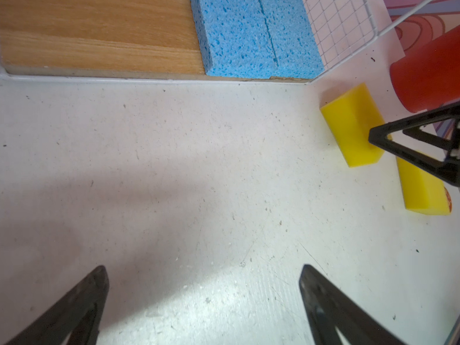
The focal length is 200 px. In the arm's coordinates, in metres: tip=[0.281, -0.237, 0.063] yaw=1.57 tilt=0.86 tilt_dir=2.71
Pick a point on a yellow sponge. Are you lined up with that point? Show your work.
Yellow sponge: at (350, 123)
Where the gripper would land if it went straight down: (169, 263)
Gap right in the picture ≈ 0.212 m
Gap up in the picture ≈ 0.135 m
Picture right, in the arm's axes = (cos(yaw), sin(yaw)) = (cos(1.57), sin(1.57)) = (0.001, 1.000)
Picture up, in the arm's axes = (-sin(yaw), cos(yaw)) = (-1.000, 0.001)
Move = gap right * picture right + gap up * picture up = 0.212 * (0.001, 1.000) + 0.135 * (-1.000, 0.001) = (-0.135, 0.212) m
Target = tip + move = (0.281, -0.237) + (-0.135, 0.212) = (0.146, -0.025) m
Distance to move = sqrt((-0.135)^2 + 0.212^2) = 0.251 m
Lined up (within 0.02 m)? 0.251 >= 0.02, so no
